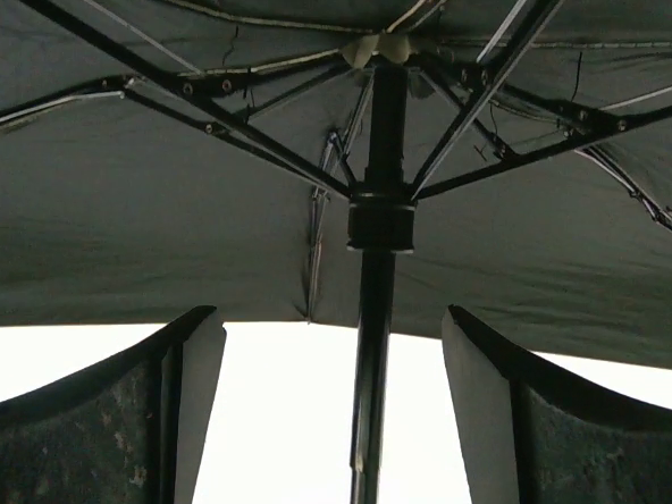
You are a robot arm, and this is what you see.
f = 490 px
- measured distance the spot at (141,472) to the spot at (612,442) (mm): 80
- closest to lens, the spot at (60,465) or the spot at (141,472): spot at (60,465)
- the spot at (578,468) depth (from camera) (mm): 59
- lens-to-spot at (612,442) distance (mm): 51
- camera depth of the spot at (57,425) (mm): 68
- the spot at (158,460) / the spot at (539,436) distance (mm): 73
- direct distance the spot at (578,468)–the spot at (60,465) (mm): 68
